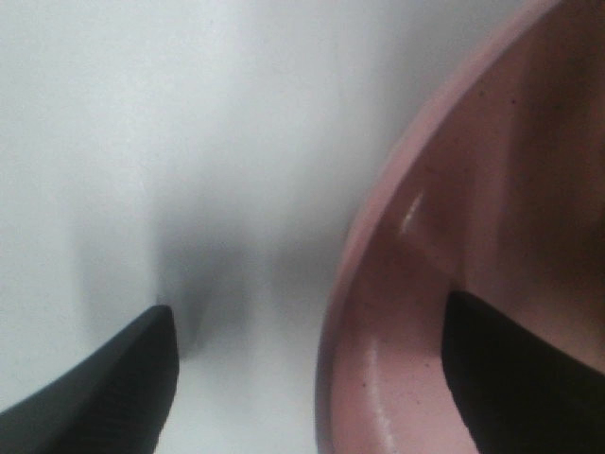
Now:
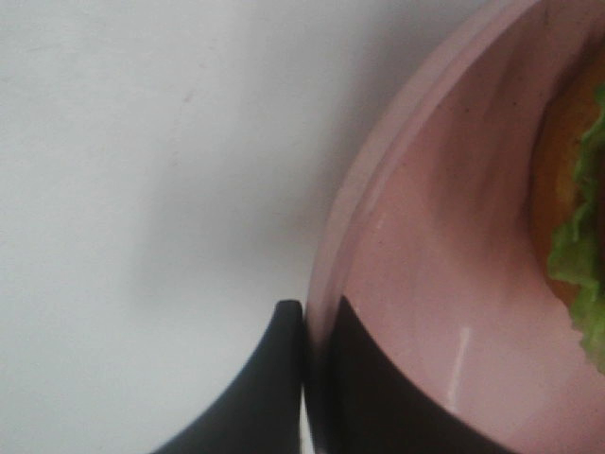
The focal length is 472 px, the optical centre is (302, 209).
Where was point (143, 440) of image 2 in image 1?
out of view
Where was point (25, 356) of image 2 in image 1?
out of view
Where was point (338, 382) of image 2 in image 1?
on the gripper
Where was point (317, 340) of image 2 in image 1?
on the gripper
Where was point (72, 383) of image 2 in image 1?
out of view
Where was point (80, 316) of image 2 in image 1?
out of view
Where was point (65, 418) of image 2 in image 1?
out of view
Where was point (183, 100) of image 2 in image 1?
out of view
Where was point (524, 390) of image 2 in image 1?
out of view
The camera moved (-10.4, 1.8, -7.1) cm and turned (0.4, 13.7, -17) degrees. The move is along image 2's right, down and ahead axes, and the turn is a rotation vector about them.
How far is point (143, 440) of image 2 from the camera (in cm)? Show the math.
Match in image 1: out of view, so can't triangulate
Depth ≈ 19.9 cm
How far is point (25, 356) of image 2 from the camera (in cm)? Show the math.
Match in image 1: out of view, so can't triangulate
Depth ≈ 17.7 cm
